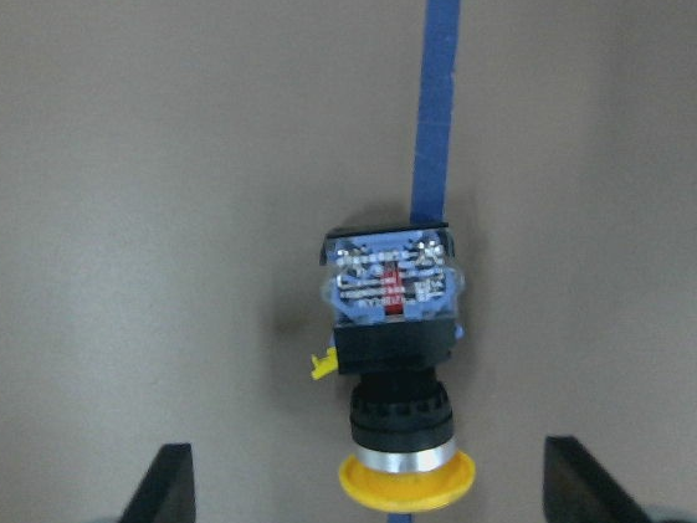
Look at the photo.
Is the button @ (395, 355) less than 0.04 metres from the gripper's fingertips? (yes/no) Yes
